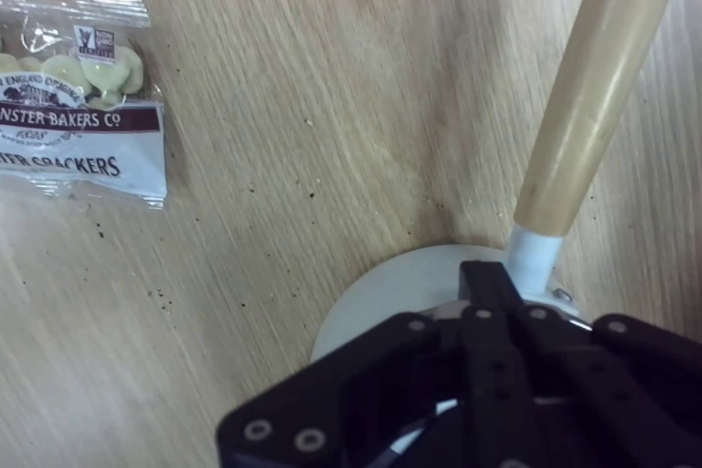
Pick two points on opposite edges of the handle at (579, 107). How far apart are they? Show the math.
Actual span ~ 2.1 cm
Edges: (550, 96), (616, 122)
Span in pixels = sqrt((616 - 550)**2 + (122 - 96)**2) = 71 px
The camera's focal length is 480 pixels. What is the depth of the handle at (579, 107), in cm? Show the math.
Distance = focal length * actual span / span in pixels = 480 * 2.1 / 71 = 14.2 cm
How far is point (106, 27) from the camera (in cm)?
22.0
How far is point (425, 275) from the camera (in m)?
0.24
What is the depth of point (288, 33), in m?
0.23
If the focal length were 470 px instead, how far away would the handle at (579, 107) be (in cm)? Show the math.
Distance = focal length * actual span / span in pixels = 470 * 2.1 / 71 = 13.9 cm
